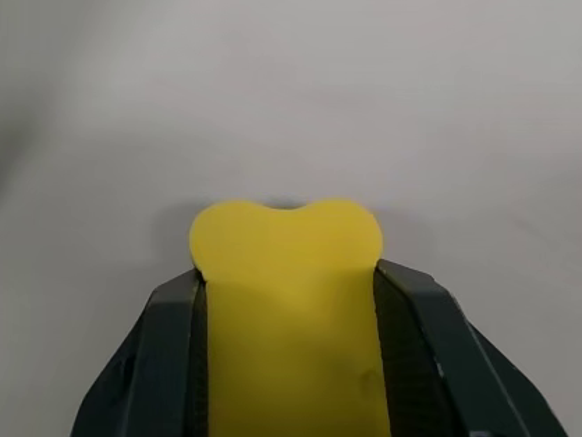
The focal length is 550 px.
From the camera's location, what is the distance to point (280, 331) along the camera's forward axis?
91 mm

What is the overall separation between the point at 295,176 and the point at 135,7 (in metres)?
0.05

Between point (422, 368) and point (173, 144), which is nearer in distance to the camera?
point (422, 368)

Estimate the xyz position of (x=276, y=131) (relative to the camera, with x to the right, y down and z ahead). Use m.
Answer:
(-0.003, -0.017, 0.112)

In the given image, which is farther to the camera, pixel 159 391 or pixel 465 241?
pixel 465 241

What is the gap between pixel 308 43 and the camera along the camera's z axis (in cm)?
11.3

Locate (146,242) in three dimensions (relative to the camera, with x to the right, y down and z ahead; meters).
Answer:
(-0.029, 0.005, 0.107)

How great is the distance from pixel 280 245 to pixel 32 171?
51mm

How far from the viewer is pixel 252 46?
112mm

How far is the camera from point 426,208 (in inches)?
4.48

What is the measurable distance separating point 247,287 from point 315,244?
1.4 centimetres

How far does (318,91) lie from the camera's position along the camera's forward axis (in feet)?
0.37

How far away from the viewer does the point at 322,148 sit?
112mm

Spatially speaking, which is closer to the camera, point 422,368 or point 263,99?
point 422,368

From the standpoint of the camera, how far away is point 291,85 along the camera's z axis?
0.11 meters

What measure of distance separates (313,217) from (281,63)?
0.04m

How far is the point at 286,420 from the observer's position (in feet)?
0.29

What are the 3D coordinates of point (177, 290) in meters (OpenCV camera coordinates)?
(-0.017, 0.011, 0.082)

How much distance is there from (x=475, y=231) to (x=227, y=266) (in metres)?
0.05

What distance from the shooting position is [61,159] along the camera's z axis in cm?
10.4

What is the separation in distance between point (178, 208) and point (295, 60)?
1.50 inches
